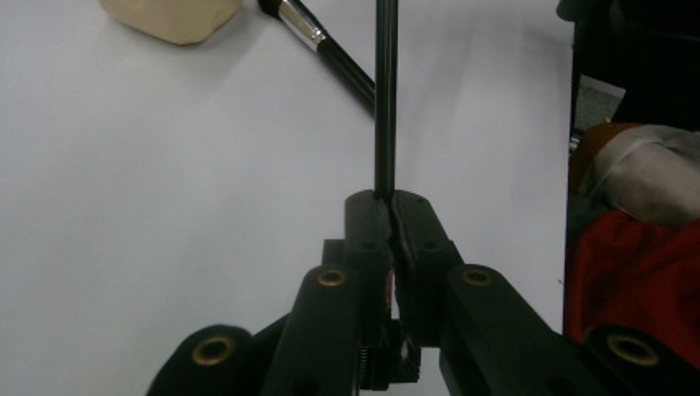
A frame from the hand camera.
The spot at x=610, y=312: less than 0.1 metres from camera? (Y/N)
N
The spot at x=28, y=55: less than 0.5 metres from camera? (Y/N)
Y
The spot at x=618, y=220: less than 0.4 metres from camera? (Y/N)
Y
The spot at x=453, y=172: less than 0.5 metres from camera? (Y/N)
Y
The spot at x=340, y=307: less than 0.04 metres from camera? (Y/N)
N
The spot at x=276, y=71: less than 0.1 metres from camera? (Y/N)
N
